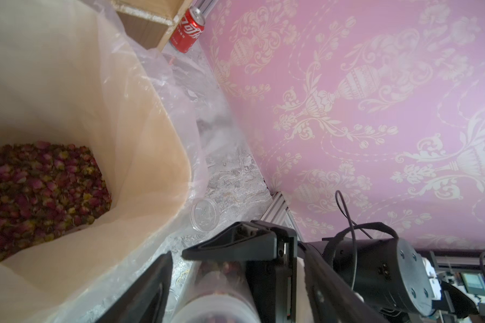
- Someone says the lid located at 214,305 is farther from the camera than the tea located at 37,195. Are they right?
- No
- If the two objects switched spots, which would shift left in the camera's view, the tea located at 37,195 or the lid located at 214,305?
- The lid
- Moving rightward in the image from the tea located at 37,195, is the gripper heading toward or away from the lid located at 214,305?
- Toward
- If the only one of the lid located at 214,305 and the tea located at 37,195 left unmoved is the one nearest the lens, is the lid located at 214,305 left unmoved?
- Yes
